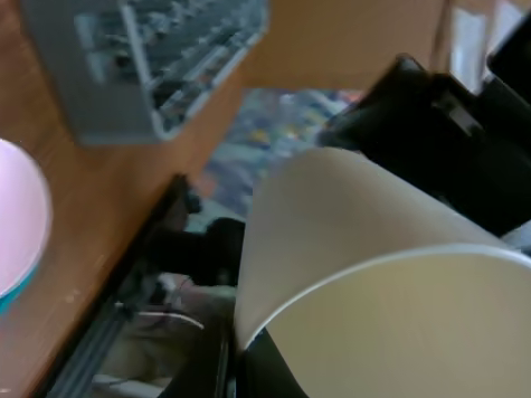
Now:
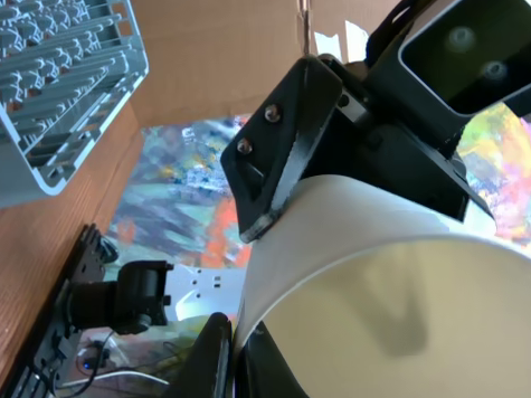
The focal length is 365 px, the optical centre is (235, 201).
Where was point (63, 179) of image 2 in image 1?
[175, 126]
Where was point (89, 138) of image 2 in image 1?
[203, 89]
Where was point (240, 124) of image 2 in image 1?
[345, 101]
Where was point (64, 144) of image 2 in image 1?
[177, 92]
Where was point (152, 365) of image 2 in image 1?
[201, 314]
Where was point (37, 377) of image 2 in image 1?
[119, 304]
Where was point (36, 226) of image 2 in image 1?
[138, 167]
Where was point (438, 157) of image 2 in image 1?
moved
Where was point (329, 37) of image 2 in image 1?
[472, 15]
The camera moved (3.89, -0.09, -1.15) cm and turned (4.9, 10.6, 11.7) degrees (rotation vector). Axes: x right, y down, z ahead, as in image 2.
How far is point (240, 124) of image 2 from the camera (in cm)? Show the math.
Match in image 1: (345, 101)
Lens distortion: small
Without the rotation = (345, 101) rotated by (-4.9, -10.6, -11.7) degrees = (255, 124)
Shift in x = 255 − 240 = 15 px
Pixels from centre = 255 − 235 = 20 px
Depth = (focal length × move right − pixels from centre × move ahead) ÷ shift = (365 × 3.89 − 20 × (-1.15)) ÷ 15 = (1419.85 − (-23)) ÷ 15 = 1442.85 ÷ 15 = 96.2 cm
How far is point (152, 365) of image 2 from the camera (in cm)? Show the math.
Match in image 1: (201, 314)
Lens distortion: small
Without the rotation = (201, 314) rotated by (-4.9, -10.6, -11.7) degrees = (158, 365)
Shift in x = 158 − 152 = 6 px, too small to triangulate
Depth by eye ≈ 164.8 cm
